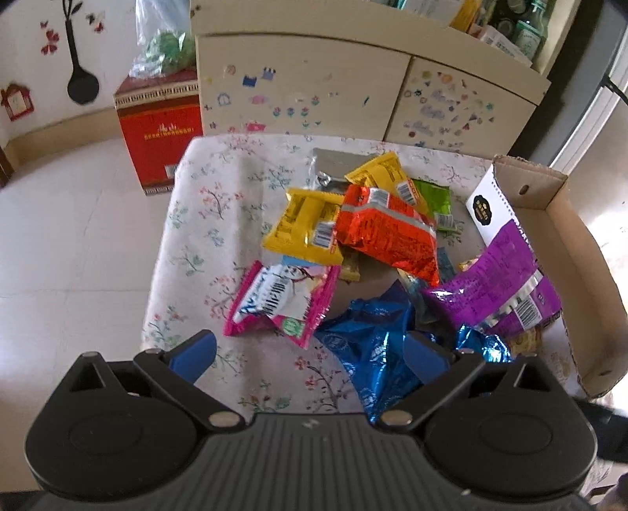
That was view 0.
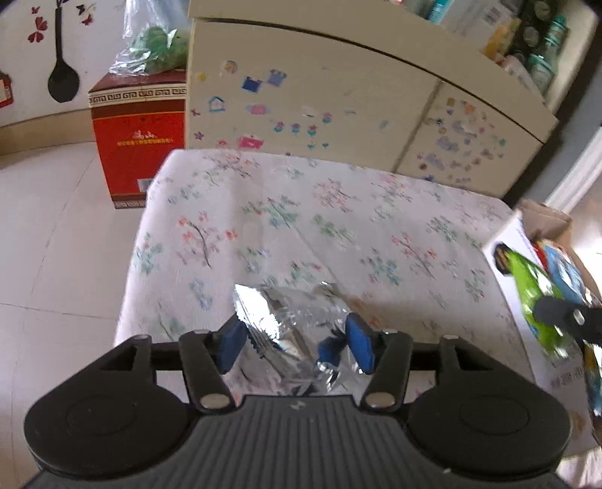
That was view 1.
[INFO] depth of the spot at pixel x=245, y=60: 0.215 meters
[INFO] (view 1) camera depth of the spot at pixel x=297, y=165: 0.307 meters
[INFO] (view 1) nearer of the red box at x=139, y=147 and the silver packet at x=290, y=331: the silver packet
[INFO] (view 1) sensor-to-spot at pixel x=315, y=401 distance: 0.060 meters
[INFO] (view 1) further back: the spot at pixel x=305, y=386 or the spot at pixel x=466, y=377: the spot at pixel x=305, y=386
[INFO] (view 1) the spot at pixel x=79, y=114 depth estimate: 0.574 meters
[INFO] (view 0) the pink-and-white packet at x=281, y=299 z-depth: 0.193 meters
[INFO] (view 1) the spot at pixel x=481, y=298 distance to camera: 0.239 meters
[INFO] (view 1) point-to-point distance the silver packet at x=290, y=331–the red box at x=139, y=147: 0.482 meters
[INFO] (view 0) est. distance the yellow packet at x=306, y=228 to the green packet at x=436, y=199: 0.176 meters
